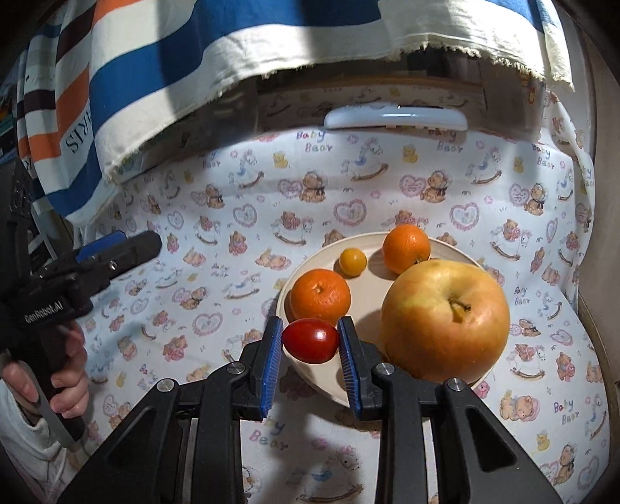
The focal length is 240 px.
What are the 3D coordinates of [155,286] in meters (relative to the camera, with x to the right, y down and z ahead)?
(-0.224, 0.036, 0.291)

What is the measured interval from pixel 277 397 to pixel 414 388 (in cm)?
12.5

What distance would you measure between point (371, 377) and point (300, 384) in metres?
0.107

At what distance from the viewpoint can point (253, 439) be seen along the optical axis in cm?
12.8

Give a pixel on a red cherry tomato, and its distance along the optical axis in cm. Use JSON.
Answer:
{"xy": [310, 340], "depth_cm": 10.7}

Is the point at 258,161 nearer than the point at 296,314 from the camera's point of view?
No

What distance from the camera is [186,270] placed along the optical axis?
0.311 meters

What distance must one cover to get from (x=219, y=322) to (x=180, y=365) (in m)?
0.061

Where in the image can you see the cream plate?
(309,265)

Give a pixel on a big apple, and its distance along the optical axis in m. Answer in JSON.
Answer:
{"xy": [446, 320], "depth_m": 0.100}

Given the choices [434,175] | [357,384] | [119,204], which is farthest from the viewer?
[119,204]

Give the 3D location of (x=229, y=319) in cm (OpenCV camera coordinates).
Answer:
(-8.0, 5.9, 22.5)

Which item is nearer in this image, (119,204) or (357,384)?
(357,384)

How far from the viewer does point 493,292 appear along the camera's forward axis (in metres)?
0.102

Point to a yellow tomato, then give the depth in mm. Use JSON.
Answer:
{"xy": [353, 262], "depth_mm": 229}

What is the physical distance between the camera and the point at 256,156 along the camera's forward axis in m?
0.236

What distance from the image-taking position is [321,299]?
0.583 feet

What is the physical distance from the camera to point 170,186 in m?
0.284

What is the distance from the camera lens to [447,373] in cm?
9.5

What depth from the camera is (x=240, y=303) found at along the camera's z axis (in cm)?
24.2

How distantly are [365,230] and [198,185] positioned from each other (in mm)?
217

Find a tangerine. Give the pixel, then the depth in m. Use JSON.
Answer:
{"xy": [320, 297], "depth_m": 0.179}
